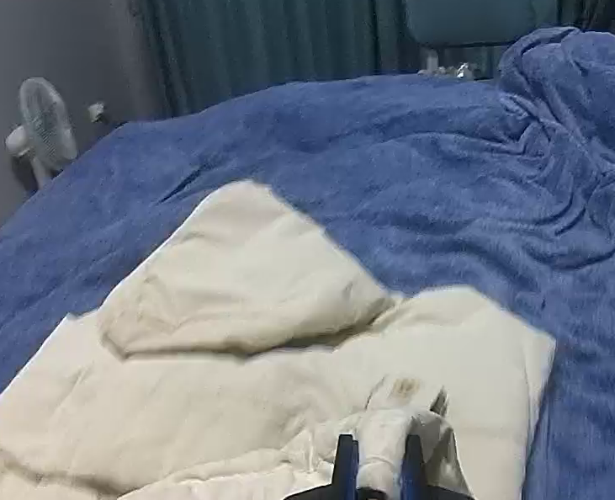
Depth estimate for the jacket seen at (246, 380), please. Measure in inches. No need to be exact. about 16 in
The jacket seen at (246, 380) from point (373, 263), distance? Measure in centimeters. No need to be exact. about 27 cm
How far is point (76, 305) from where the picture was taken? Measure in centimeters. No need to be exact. about 68 cm
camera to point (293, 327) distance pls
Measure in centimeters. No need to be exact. about 47 cm
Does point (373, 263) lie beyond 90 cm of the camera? no
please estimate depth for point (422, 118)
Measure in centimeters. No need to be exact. about 90 cm
